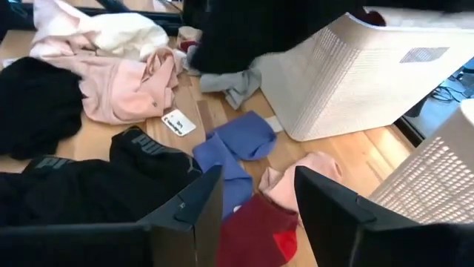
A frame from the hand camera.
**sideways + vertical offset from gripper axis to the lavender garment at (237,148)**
Left by 0.7 inches, down by 3.8 inches

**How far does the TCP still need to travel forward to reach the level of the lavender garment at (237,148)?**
9.8 inches

